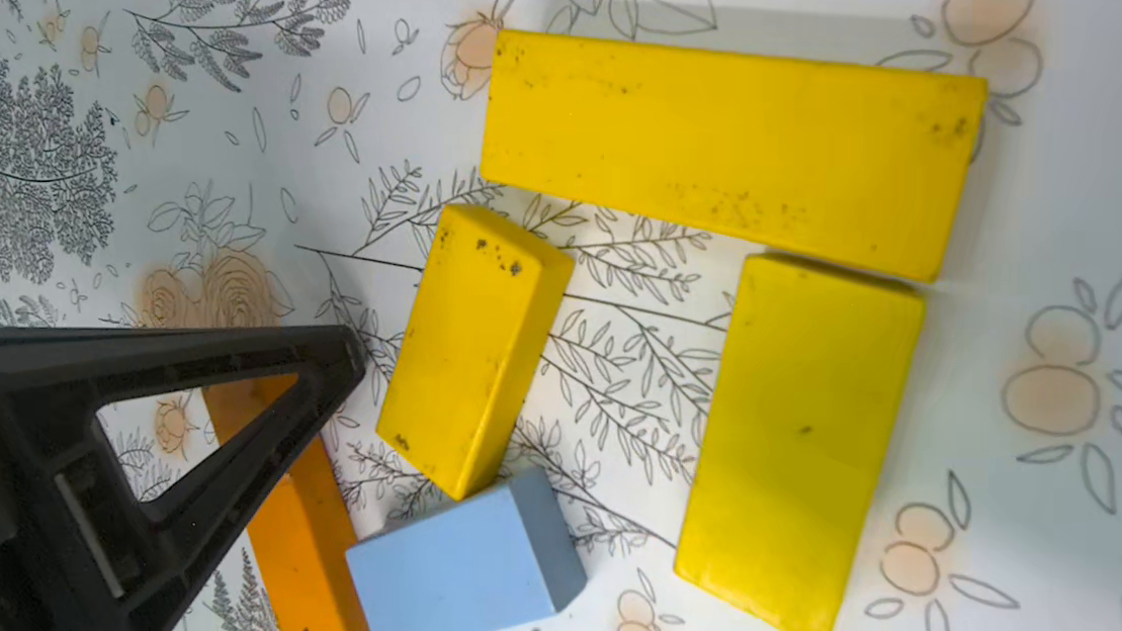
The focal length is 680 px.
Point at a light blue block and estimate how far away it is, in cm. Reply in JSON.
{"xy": [462, 564], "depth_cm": 16.1}
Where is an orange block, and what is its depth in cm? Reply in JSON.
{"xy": [299, 552], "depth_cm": 19.2}
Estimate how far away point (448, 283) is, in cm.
15.6
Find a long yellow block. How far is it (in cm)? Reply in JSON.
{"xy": [732, 155], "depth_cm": 12.1}
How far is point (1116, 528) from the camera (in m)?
0.109
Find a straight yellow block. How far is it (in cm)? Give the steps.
Position in the image: (799, 448)
Endpoints: (746, 612), (840, 273)
Span in the image = √((840 - 746)² + (612 - 273)²) = 352 px
Real span ≈ 6.0 cm
Depth = focal length × real span / span in the image = 680 × 6.0 / 352 = 11.6 cm
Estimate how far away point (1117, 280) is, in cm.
10.7
